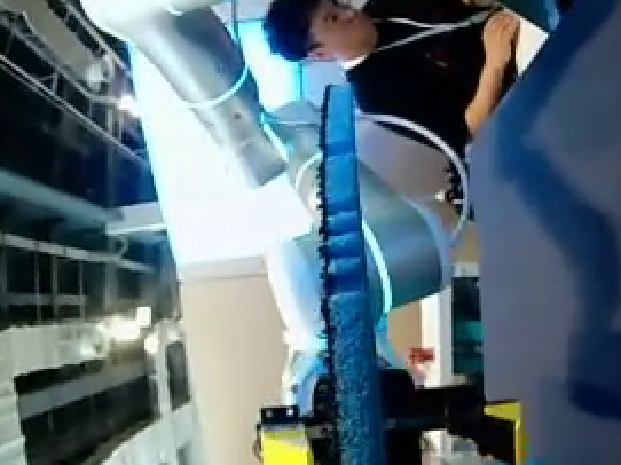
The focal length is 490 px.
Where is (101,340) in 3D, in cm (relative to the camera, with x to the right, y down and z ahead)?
(-299.0, 134.1, 633.1)

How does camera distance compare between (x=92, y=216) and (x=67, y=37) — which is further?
(x=92, y=216)

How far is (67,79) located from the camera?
5874mm

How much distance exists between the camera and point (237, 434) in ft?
8.15

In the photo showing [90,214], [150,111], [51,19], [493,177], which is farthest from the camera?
[90,214]

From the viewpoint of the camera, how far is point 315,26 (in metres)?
1.17

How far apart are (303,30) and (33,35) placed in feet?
18.18

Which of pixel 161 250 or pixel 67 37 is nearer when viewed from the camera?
pixel 67 37

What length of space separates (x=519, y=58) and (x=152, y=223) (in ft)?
20.09

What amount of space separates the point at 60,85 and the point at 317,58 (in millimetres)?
5834

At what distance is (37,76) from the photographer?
5.26 m

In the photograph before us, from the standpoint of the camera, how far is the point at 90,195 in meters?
6.34

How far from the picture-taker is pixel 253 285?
8.020 feet

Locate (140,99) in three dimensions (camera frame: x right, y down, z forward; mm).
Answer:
(-672, -558, 1811)

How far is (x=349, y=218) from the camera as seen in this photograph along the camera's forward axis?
0.278ft

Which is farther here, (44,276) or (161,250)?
(161,250)

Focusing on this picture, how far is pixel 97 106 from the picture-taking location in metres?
6.52

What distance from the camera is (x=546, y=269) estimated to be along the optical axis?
66.0cm

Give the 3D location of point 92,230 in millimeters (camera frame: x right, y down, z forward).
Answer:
(-3144, -201, 6576)

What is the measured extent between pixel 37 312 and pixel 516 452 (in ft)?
20.81

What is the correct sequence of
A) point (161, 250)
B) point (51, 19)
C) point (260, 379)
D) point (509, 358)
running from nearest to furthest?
point (509, 358) → point (260, 379) → point (51, 19) → point (161, 250)

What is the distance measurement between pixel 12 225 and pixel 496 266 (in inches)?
233.61

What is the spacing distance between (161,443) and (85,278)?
2777 mm
